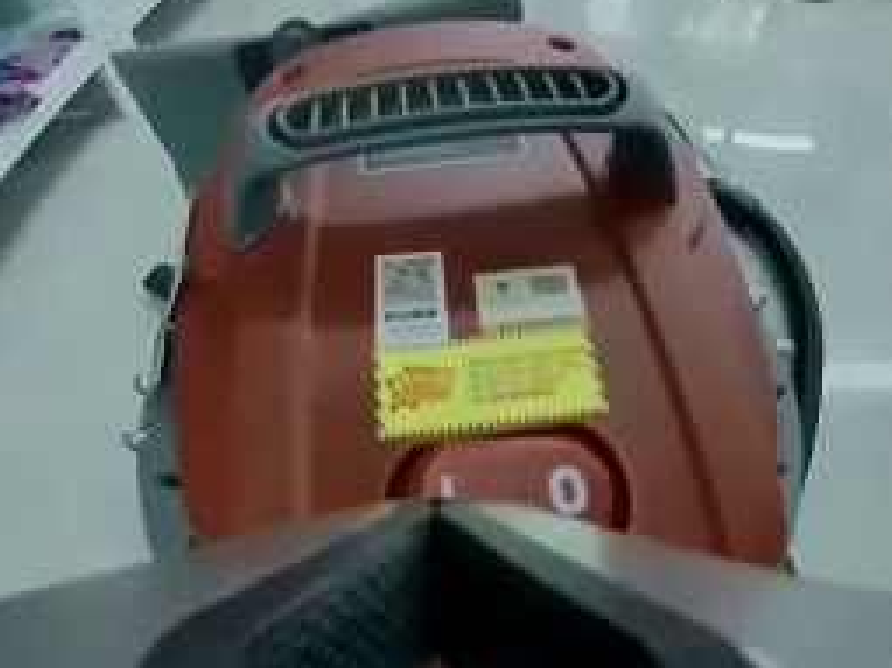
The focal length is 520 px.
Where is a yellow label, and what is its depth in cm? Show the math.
Position in the image: (494, 386)
Opposite edges: (378, 398), (596, 370)
Span in pixels = √((596 - 378)² + (398 - 370)²) = 220 px
True span ≈ 5.9 cm
Distance from the camera = focal length × true span / span in pixels = 520 × 5.9 / 220 = 13.9 cm
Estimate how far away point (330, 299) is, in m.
0.145
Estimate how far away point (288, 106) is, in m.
0.140
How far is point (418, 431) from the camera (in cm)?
13.2
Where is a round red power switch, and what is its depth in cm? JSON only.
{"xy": [512, 491], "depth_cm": 12.6}
